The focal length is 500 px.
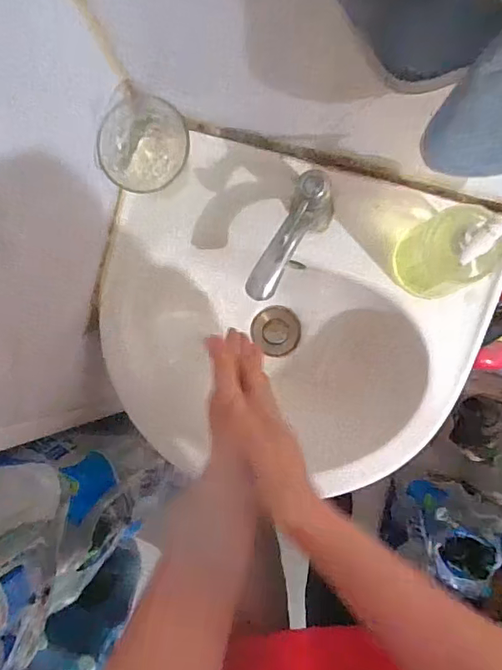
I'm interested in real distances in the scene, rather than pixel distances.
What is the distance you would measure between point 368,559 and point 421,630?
5.9cm

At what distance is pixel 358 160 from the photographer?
20.13 inches

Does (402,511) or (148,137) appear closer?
(148,137)

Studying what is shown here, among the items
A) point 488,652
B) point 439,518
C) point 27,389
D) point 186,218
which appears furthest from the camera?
point 439,518

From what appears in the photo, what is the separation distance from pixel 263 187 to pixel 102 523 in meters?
0.435

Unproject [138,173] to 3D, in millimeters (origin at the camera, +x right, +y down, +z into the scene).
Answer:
(-118, -166, 520)

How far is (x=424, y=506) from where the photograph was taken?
105.1cm

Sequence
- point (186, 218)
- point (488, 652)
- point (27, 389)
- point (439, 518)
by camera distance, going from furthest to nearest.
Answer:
point (439, 518) > point (186, 218) > point (27, 389) > point (488, 652)

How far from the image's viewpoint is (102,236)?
530 millimetres

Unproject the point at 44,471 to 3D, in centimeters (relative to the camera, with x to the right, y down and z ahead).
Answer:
(-18.9, 12.5, 43.3)

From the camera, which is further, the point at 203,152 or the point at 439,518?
the point at 439,518

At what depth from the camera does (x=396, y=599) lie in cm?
37.3

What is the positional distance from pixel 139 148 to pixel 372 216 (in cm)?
25.0

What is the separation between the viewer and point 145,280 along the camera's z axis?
1.885ft

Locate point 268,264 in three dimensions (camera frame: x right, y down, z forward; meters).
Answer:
(0.015, -0.065, 0.478)

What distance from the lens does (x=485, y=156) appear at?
0.951 ft

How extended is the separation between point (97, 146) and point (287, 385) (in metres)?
0.369

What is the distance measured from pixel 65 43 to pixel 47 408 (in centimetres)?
32.7

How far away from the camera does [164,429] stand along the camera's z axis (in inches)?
22.36

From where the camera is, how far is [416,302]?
530 millimetres

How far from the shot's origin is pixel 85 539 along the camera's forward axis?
0.535 metres

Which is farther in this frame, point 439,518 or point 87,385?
point 439,518

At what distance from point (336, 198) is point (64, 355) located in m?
0.329
